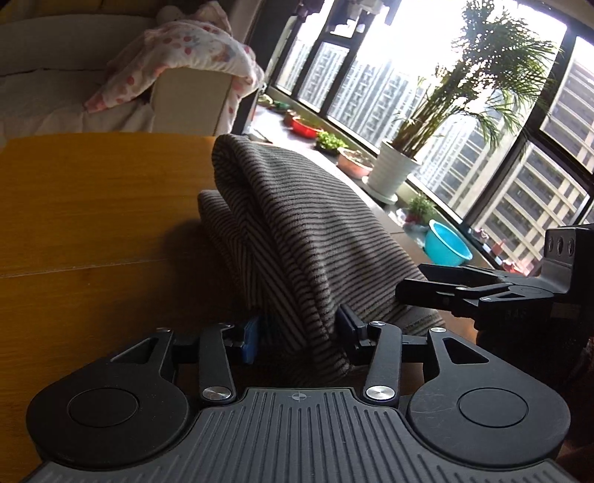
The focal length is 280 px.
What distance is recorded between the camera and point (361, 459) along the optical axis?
0.132ft

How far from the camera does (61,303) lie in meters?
0.133

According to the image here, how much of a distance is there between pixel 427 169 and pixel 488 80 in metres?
0.933

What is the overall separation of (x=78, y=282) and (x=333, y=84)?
3.238 meters

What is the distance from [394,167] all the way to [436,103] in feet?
1.944

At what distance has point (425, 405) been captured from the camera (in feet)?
0.173

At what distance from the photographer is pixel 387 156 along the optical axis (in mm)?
1856

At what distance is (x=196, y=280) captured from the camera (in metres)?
0.203

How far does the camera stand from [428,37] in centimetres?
169.6

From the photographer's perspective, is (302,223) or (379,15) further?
(379,15)

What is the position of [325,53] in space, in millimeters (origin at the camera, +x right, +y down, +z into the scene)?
(341, -2347, 2790)

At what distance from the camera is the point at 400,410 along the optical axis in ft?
0.186

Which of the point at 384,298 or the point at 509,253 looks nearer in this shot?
the point at 384,298

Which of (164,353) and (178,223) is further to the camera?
(178,223)

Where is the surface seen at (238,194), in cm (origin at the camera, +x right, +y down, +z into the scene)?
(-3.8, -3.3, 17.5)

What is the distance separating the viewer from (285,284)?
14.8 cm

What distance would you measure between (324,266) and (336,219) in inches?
1.66

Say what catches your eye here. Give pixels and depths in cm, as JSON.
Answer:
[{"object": "blue basin", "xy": [446, 245], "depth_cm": 157.5}, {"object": "garment", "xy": [297, 230], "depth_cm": 15.1}]
